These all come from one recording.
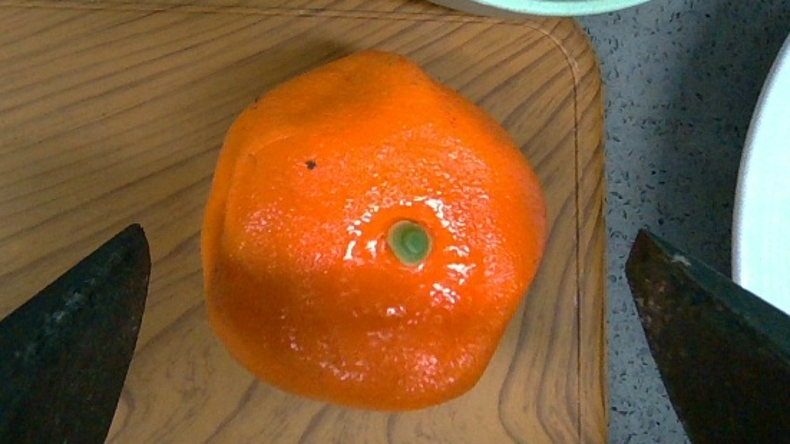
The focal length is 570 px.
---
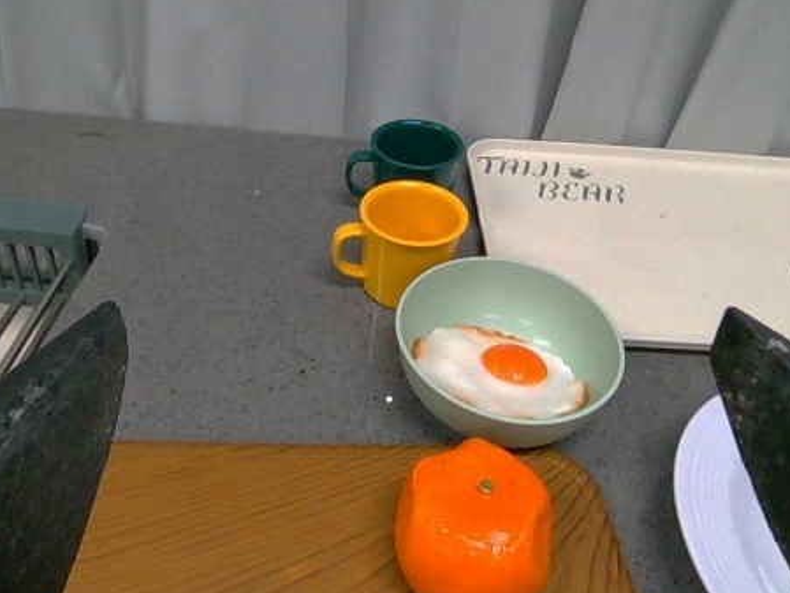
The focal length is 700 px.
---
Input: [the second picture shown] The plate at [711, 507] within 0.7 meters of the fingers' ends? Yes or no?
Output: yes
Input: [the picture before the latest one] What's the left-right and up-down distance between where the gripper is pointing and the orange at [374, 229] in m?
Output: left: 0.003, up: 0.005
